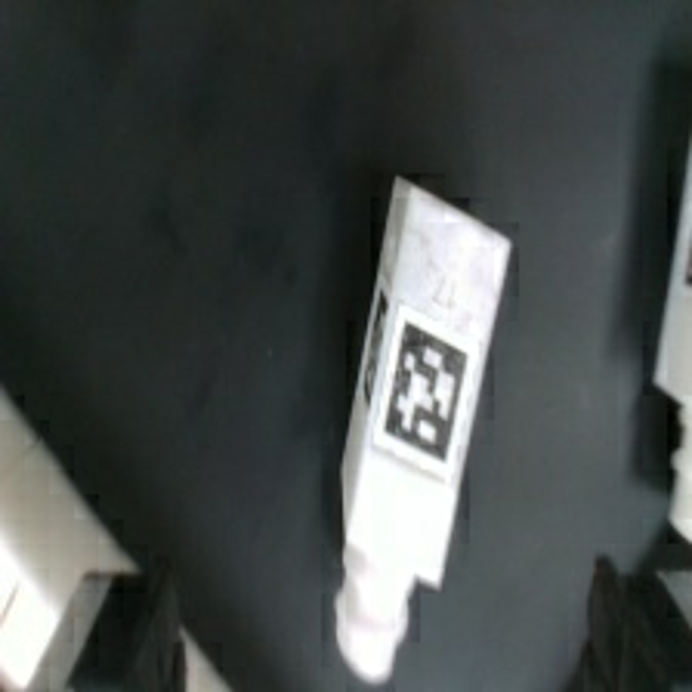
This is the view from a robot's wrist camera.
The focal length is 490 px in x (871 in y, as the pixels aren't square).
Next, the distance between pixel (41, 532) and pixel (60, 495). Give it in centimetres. roughly 1.3 cm
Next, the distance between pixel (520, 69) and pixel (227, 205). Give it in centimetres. roughly 9.8 cm
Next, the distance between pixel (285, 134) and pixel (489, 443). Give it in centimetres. roughly 9.2 cm
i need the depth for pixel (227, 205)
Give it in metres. That's 0.157 m.
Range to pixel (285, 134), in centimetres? Roughly 15.6 cm.
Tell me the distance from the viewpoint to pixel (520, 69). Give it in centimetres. That's 15.9 cm.
